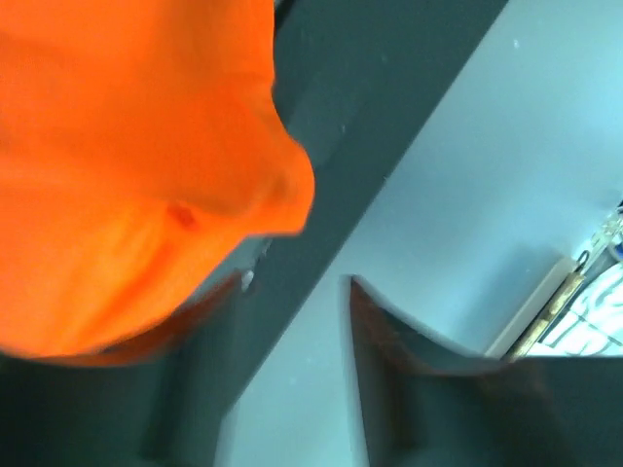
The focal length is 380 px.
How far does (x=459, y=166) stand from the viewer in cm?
29.3

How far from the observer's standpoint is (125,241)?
0.19 m

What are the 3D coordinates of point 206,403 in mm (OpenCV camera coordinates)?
(-27, 44, 99)

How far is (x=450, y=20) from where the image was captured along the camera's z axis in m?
0.22

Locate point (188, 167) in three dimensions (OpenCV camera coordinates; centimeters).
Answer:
(-5.6, -3.1, 17.5)

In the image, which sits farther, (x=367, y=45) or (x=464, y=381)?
(x=367, y=45)

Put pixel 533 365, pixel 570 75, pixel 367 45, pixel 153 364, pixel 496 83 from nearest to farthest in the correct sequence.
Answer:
pixel 533 365
pixel 153 364
pixel 367 45
pixel 496 83
pixel 570 75

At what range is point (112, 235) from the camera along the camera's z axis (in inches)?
7.33

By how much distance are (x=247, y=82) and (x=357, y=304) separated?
119 millimetres

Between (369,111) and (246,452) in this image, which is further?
(246,452)

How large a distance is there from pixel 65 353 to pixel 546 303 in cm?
51.7

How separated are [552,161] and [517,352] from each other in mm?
272

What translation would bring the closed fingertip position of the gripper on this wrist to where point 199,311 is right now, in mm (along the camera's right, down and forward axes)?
(-23, 2, -49)

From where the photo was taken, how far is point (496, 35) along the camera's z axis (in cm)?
24.7

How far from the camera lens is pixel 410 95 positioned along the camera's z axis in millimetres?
233

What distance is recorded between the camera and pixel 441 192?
296 millimetres

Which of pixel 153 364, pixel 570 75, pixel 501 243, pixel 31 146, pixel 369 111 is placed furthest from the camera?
pixel 501 243

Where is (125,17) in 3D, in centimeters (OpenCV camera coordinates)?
(-7.3, -8.6, 14.8)

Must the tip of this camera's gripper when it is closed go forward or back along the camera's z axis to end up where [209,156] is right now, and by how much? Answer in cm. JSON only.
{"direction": "forward", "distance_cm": 2.4}

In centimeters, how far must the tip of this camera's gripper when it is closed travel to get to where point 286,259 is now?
9.8

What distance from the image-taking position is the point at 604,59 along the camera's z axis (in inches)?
12.54

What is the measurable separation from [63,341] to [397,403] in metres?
0.20

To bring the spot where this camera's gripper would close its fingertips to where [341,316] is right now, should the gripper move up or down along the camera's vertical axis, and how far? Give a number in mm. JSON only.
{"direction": "down", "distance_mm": 48}

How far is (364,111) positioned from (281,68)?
0.190 ft

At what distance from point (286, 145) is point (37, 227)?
11.7cm

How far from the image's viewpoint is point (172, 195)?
18.1 cm

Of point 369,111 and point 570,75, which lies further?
point 570,75
